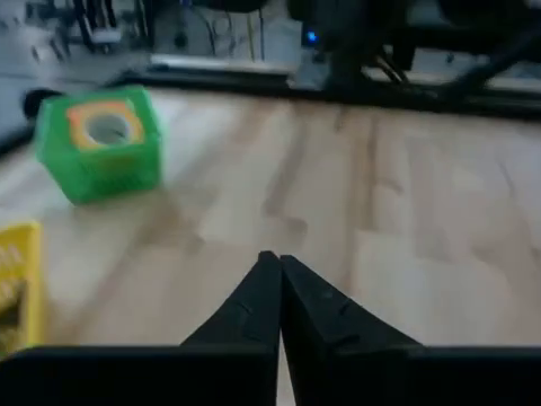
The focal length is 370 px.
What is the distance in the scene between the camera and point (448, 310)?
28.3cm

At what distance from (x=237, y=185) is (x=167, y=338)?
0.690 ft

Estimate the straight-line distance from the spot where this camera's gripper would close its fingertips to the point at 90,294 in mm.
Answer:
232

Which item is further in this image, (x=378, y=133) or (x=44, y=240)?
(x=378, y=133)

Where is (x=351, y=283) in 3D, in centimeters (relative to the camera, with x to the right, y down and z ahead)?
(6.4, 6.4, 29.6)

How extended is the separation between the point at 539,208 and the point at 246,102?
43.8cm

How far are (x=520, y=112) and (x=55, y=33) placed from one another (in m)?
3.549

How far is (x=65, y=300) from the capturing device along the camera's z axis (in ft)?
0.900

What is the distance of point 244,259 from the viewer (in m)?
0.324

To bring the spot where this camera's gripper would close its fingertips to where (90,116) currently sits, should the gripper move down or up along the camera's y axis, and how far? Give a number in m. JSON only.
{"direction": "up", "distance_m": 0.108}

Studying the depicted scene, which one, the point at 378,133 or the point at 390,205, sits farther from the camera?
the point at 378,133

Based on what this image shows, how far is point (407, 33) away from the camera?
0.761 metres

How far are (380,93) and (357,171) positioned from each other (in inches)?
7.92

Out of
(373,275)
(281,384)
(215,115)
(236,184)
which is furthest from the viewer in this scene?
(215,115)

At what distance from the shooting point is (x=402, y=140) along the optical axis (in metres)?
0.529

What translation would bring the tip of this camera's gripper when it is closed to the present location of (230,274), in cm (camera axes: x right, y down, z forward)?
(-3.7, 4.1, 19.9)

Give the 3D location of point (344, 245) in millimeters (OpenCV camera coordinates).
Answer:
(66, 38, 335)

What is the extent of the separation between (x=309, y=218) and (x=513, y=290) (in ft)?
0.580

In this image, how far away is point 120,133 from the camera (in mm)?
370

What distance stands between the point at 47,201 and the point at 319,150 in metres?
0.338

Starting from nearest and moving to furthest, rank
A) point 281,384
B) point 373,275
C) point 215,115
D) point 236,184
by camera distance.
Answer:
point 281,384 → point 373,275 → point 236,184 → point 215,115

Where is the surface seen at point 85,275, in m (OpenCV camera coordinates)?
(-0.157, 0.062, 0.297)

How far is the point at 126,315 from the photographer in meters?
0.267

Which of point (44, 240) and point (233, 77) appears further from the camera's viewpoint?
point (233, 77)

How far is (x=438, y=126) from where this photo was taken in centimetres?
57.6

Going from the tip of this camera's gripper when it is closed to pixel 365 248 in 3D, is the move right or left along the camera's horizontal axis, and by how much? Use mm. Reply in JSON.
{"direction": "right", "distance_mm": 82}

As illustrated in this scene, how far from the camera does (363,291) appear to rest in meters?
0.291
